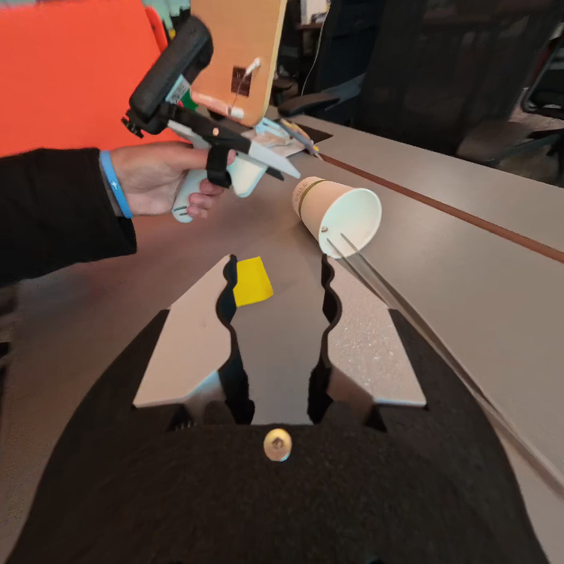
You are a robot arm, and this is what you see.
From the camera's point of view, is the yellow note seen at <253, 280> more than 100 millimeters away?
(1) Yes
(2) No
(1)

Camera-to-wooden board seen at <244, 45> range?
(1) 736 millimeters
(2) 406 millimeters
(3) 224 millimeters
(2)

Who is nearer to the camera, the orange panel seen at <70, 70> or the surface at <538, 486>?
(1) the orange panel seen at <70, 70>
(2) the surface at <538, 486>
(2)

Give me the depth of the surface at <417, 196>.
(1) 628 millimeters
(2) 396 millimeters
(2)

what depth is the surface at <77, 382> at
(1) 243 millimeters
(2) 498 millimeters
(1)

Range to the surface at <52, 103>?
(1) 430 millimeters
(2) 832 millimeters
(1)

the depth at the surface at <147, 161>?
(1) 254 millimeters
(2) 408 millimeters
(1)

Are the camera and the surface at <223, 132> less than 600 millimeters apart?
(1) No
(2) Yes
(2)

